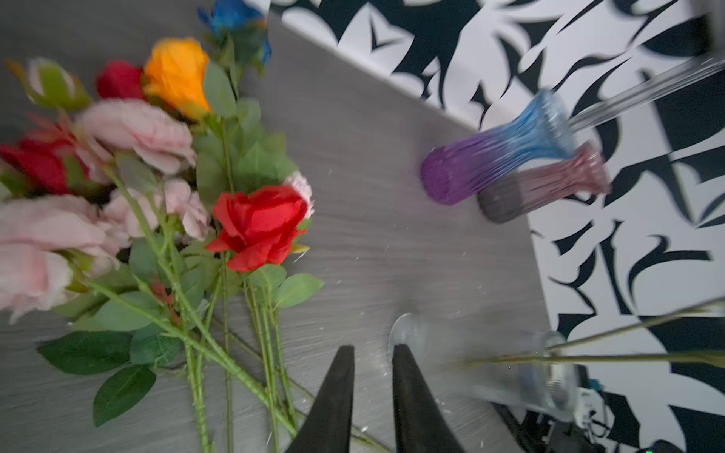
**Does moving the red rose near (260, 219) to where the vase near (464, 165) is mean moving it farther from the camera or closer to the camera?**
farther

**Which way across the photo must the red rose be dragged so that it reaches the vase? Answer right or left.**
right

